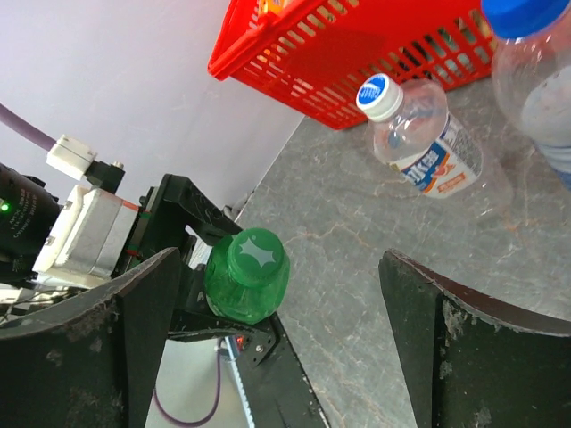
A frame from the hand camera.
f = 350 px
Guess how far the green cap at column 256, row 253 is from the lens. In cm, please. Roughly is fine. It's about 18 centimetres away.
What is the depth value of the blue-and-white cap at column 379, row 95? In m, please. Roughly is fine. Its depth is about 0.25 metres.
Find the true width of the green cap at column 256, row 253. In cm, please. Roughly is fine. 3 centimetres or so.
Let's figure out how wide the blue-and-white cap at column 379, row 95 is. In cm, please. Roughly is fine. Maybe 3 centimetres.
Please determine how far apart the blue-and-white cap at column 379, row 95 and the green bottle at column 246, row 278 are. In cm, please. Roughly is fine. Roughly 16 centimetres in a straight line.
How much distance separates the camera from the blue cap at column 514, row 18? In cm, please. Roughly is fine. I'd estimate 15 centimetres.
